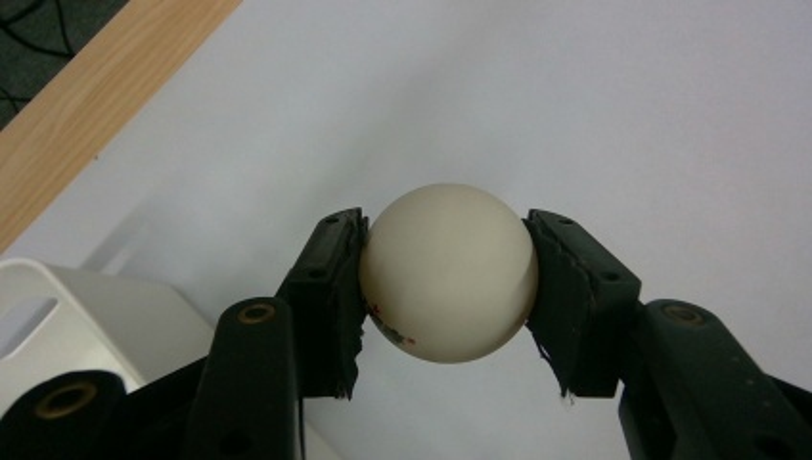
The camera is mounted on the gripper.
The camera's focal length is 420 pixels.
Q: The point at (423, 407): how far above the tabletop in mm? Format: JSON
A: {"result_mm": 0}
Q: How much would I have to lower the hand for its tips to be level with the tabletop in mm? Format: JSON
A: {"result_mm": 134}
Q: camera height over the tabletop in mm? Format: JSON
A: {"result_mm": 247}
